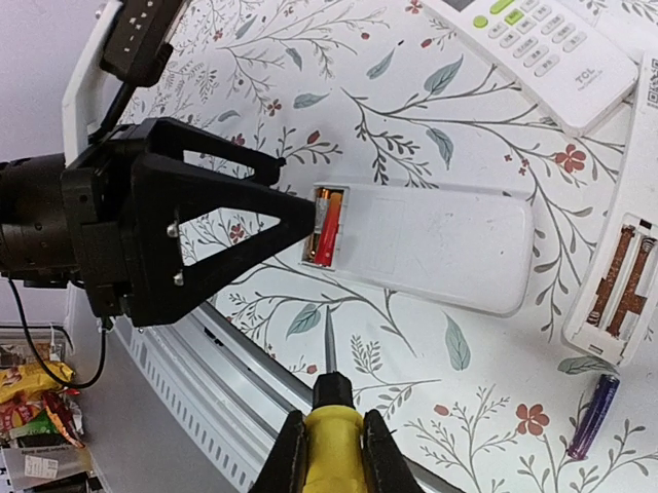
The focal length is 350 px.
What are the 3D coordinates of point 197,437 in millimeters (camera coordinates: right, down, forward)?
(-124, 180, 279)

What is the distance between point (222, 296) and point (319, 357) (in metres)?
0.104

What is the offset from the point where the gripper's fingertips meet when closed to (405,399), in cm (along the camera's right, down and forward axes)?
(4.1, 3.4, 8.8)

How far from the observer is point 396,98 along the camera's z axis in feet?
0.663

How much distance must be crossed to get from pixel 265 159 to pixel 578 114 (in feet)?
0.564

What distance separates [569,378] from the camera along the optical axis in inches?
5.28

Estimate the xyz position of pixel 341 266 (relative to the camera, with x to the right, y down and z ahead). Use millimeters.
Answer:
(6, 12, 192)

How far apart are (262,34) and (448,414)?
0.337m

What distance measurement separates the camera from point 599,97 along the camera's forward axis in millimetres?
122

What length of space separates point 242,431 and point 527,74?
30.8cm

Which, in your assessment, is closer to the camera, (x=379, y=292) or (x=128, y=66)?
(x=128, y=66)

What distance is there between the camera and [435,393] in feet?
0.565

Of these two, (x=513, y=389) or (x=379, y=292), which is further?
(x=379, y=292)

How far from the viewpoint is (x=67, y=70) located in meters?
0.408

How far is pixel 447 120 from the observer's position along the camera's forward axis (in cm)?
18.3

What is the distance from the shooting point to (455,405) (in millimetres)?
165

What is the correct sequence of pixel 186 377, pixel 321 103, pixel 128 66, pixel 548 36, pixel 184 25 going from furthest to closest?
1. pixel 184 25
2. pixel 186 377
3. pixel 321 103
4. pixel 548 36
5. pixel 128 66

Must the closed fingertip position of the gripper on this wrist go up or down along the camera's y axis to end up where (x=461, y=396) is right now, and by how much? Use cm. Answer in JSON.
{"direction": "down", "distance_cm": 2.8}

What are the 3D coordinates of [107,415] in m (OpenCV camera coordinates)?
(-0.335, 0.257, 0.411)

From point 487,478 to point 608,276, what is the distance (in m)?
0.121

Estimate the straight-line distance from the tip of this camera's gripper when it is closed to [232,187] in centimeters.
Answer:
8.5

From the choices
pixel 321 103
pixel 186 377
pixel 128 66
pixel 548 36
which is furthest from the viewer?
pixel 186 377

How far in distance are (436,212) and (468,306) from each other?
4.8 cm

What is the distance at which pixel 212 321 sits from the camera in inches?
10.96

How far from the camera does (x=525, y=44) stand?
0.464 feet

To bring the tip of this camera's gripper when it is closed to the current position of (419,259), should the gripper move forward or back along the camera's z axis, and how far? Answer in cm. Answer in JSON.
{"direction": "forward", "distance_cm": 7.5}

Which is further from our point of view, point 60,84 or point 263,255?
point 60,84
